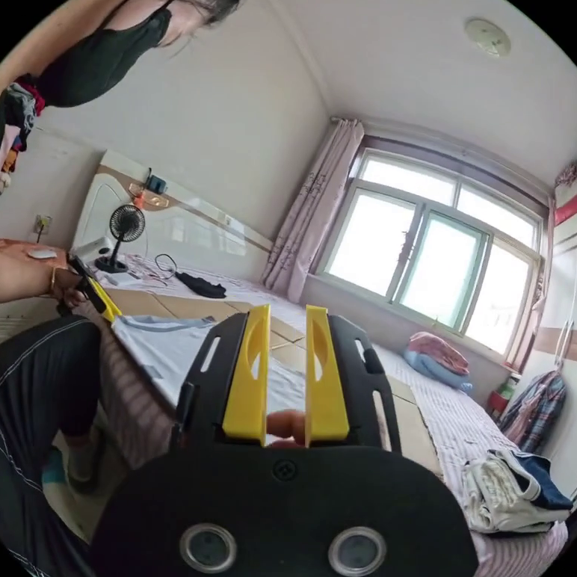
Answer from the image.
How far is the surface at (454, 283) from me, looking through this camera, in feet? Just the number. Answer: 7.3
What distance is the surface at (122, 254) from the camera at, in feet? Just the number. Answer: 3.4
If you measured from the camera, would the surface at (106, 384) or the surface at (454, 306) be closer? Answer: surface at (106, 384)
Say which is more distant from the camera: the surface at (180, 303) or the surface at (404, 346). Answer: surface at (404, 346)
